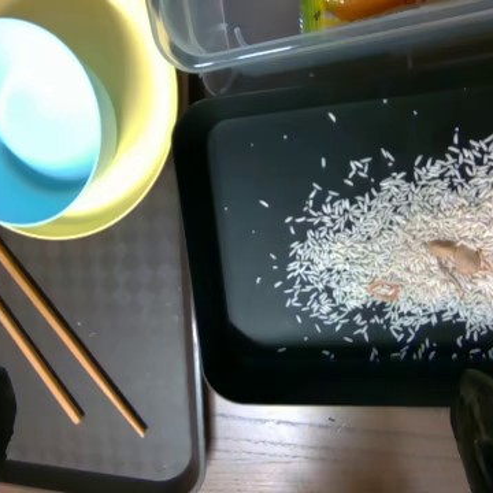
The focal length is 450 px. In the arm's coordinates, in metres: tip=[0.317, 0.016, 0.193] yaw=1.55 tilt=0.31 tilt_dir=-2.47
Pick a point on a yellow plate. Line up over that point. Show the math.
Yellow plate: pixel (102, 26)
Spot straight below the gripper: (291, 240)
Error right in the picture ≈ -0.124 m
Error up in the picture ≈ 0.135 m
Picture right, in the arm's axes = (cos(yaw), sin(yaw)) = (cos(1.55), sin(1.55)) = (0.021, 1.000)
Picture up, in the arm's axes = (-sin(yaw), cos(yaw)) = (-1.000, 0.021)
Move = error right * picture right + error up * picture up = -0.124 * (0.021, 1.000) + 0.135 * (-1.000, 0.021) = (-0.138, -0.121) m
Goal = tip + move = (0.317, 0.016) + (-0.138, -0.121) = (0.179, -0.105) m
Distance to move = sqrt((-0.138)^2 + (-0.121)^2) = 0.184 m
Lined up before the move (within 0.02 m)? 0.184 >= 0.02, so no
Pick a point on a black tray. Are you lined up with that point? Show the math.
Black tray: pixel (467, 96)
Spot straight below the gripper: (291, 240)
Error right in the picture ≈ 0.096 m
Error up in the picture ≈ 0.087 m
Picture right, in the arm's axes = (cos(yaw), sin(yaw)) = (cos(1.55), sin(1.55)) = (0.021, 1.000)
Picture up, in the arm's axes = (-sin(yaw), cos(yaw)) = (-1.000, 0.021)
Move = error right * picture right + error up * picture up = 0.096 * (0.021, 1.000) + 0.087 * (-1.000, 0.021) = (-0.085, 0.098) m
Goal = tip + move = (0.317, 0.016) + (-0.085, 0.098) = (0.232, 0.114) m
Distance to move = sqrt((-0.085)^2 + 0.098^2) = 0.130 m
Lined up (within 0.02 m)? 0.130 >= 0.02, so no
